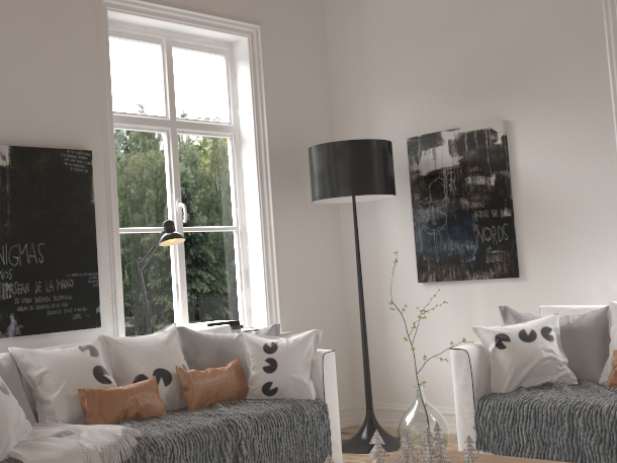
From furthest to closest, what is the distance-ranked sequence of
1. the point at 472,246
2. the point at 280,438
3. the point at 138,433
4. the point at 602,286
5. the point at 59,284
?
1. the point at 472,246
2. the point at 602,286
3. the point at 59,284
4. the point at 280,438
5. the point at 138,433

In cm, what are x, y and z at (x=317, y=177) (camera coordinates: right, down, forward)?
(5, -31, 521)

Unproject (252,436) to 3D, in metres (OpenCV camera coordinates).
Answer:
(-0.24, 0.89, 3.92)

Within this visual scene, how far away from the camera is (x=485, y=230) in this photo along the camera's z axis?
17.3 ft

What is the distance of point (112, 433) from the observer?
347 cm

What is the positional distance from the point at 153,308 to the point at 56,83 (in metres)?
1.39

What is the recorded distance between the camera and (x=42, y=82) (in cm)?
446

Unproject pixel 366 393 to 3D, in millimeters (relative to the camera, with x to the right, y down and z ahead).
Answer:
(338, 941, 5265)

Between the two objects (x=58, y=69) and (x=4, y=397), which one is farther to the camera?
(x=58, y=69)

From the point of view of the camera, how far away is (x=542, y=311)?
449 centimetres

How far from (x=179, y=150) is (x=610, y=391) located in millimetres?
2808

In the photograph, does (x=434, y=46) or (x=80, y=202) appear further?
(x=434, y=46)

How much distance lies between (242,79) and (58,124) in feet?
4.86

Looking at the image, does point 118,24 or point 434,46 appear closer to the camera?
point 118,24

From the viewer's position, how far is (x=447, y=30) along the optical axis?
17.9ft

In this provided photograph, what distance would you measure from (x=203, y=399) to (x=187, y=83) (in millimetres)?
2134

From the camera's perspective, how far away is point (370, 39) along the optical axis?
231 inches

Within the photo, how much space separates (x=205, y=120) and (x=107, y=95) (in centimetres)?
87

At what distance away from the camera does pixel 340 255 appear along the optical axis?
19.8 feet

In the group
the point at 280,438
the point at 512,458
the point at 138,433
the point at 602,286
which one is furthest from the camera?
the point at 602,286

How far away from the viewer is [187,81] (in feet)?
17.8

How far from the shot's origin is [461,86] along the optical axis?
17.7 ft

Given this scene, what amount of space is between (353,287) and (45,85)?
249 centimetres
